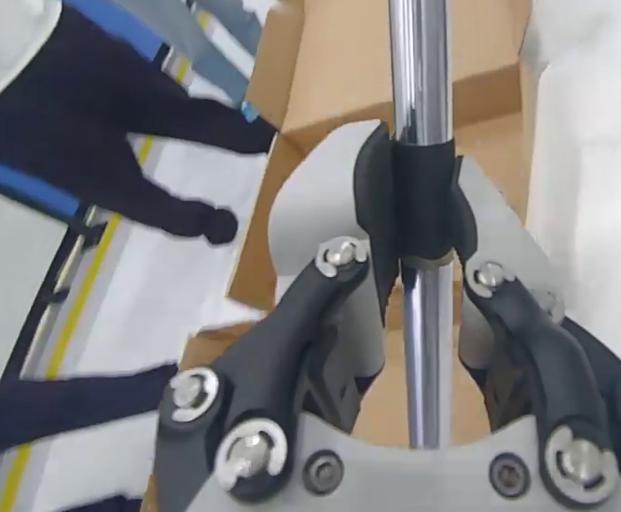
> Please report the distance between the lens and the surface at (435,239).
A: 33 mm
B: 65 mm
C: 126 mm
C
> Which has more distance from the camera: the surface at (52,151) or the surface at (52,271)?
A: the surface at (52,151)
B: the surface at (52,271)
B
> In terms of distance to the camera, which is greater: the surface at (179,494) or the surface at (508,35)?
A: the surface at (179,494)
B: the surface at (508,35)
B
